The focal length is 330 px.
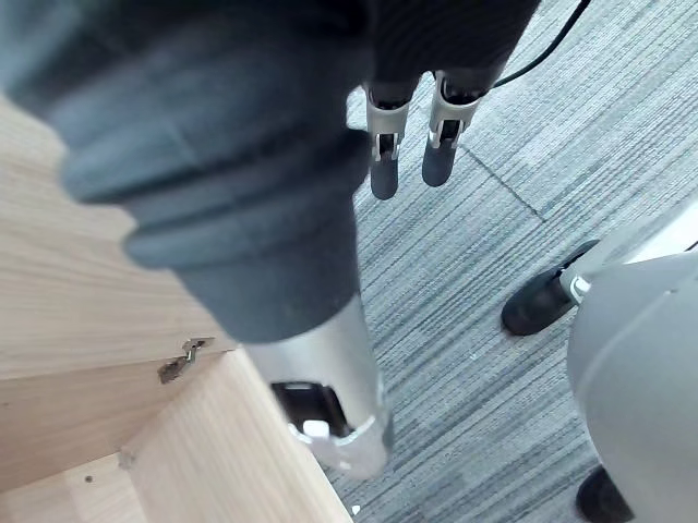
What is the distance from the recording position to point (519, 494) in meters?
0.492

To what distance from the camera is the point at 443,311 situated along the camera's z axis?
560 mm

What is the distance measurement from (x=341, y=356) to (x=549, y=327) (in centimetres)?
54.0

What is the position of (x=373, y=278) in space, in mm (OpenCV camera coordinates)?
(62, 8, 609)

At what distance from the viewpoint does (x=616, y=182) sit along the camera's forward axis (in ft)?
1.620

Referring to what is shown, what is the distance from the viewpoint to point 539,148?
1.755 ft

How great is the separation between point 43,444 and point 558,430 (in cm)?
73.3

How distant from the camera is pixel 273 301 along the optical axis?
66 mm

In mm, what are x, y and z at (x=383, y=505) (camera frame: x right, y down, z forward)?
(74, 391, 558)

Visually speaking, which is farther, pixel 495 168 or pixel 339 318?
pixel 495 168

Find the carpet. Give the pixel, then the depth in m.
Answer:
[546, 142], 0.533 m

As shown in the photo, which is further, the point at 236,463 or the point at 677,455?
the point at 236,463

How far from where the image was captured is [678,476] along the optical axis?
0.102 m

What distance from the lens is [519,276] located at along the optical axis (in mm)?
526

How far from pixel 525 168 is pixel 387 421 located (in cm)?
57.5

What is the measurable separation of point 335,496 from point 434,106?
0.630 metres

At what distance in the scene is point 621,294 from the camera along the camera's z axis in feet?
0.521

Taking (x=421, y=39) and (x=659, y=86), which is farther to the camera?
(x=659, y=86)
